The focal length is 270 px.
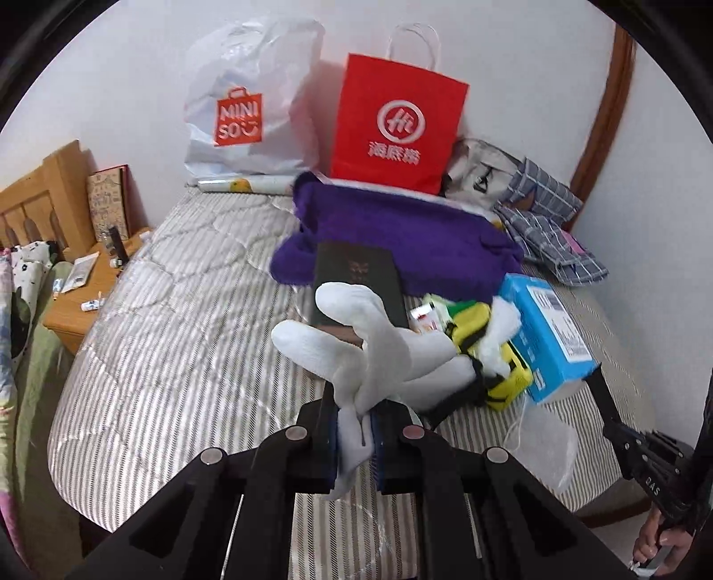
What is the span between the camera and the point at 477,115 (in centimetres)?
47.4

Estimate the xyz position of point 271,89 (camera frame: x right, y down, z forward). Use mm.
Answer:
(-127, -347, 312)

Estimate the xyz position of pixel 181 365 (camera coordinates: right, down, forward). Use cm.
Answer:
(-15.7, 5.1, 21.3)

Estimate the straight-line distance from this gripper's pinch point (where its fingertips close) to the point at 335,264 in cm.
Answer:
13.7

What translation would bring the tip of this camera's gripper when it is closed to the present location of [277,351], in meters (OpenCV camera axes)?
(-0.069, 0.004, 0.115)

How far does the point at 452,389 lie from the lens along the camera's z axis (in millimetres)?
175

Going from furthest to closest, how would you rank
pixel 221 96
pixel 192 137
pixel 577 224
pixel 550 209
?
1. pixel 577 224
2. pixel 550 209
3. pixel 192 137
4. pixel 221 96

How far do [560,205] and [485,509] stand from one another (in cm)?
71.1

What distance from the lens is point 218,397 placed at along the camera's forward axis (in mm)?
204

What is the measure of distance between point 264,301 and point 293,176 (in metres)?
0.278

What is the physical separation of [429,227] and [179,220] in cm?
42.0

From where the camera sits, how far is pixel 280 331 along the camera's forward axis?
101 mm

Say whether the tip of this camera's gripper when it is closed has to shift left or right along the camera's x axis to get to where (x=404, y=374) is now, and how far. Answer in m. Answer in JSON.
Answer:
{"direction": "right", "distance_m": 0.020}

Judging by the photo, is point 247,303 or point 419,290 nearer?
point 247,303

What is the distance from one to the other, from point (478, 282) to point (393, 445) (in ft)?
0.959

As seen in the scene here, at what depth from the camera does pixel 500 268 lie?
0.395m

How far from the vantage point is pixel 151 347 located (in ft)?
0.711

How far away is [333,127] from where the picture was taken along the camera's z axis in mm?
470

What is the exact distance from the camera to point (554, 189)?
0.452 m

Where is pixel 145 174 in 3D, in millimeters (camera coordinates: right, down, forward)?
(-549, -361, 506)

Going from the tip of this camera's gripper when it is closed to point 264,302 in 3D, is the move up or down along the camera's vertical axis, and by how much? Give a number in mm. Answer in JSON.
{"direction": "up", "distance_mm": 43}

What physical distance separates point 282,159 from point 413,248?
0.901 ft

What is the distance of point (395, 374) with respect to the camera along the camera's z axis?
0.328 ft

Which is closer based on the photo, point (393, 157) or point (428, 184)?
point (393, 157)

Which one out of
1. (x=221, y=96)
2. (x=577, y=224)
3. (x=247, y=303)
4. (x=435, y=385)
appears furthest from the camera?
(x=577, y=224)

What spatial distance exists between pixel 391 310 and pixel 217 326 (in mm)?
171

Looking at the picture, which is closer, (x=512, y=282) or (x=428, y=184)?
(x=512, y=282)
